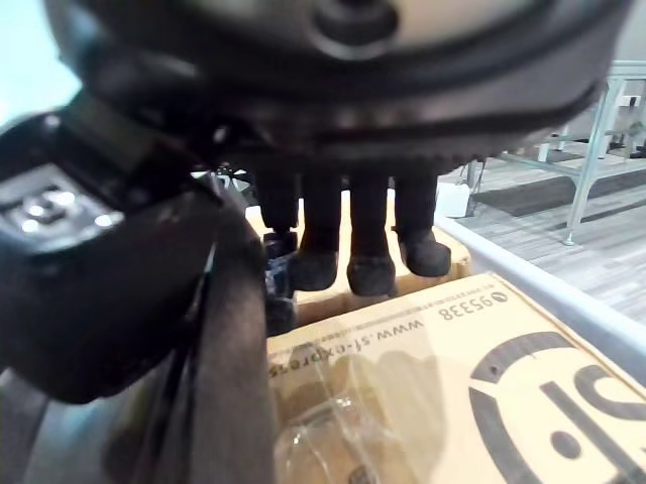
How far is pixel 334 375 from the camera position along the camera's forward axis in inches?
5.35

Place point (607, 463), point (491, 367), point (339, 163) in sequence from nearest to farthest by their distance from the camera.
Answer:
point (339, 163) → point (607, 463) → point (491, 367)

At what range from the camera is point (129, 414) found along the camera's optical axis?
0.056 metres

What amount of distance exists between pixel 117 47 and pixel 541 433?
0.147m

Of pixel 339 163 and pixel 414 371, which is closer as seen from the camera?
pixel 339 163

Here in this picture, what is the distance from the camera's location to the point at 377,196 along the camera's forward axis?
0.103 meters

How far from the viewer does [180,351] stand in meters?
0.056

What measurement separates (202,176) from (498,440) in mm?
121

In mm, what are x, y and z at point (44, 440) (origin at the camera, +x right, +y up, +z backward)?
(-80, -54, -85)

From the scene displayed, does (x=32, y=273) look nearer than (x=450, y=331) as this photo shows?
Yes

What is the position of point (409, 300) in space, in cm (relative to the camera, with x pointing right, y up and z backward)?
(4.4, -2.9, -16.6)

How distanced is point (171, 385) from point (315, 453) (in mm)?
80

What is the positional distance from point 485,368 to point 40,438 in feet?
0.511

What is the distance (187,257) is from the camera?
57 millimetres

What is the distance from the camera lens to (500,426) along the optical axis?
10.6 cm

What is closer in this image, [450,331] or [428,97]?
[428,97]

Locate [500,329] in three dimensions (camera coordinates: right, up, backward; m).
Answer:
(0.081, -0.038, -0.144)

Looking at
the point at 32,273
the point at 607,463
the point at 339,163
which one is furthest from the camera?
the point at 607,463

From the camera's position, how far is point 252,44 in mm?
42

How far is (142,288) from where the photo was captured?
5.0 centimetres

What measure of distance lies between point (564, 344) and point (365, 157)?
0.133 m

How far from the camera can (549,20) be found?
4.2cm
